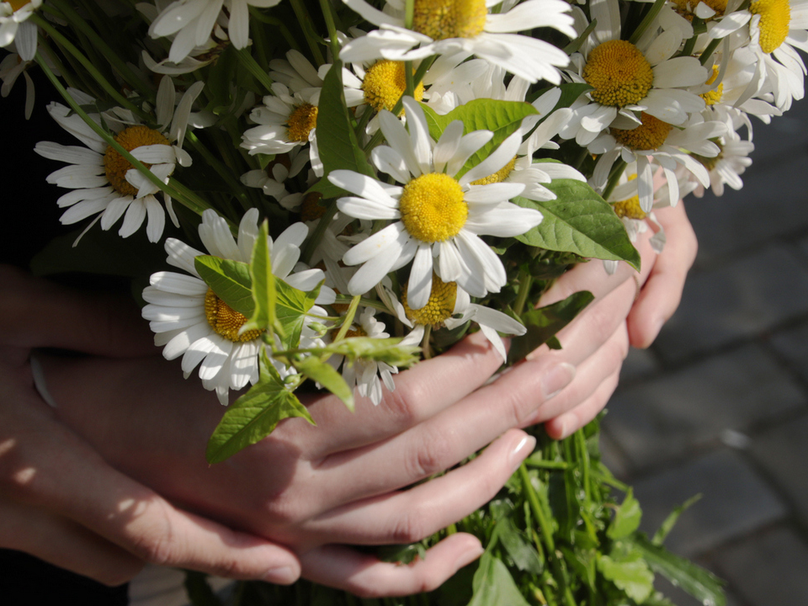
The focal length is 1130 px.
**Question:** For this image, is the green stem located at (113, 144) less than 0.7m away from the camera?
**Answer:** yes

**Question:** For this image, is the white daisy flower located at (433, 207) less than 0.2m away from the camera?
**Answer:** no

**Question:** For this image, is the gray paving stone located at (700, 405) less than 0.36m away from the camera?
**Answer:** no

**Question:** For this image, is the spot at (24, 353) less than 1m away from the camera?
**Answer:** yes

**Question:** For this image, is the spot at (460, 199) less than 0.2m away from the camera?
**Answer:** no

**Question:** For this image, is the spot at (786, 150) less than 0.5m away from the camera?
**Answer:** no

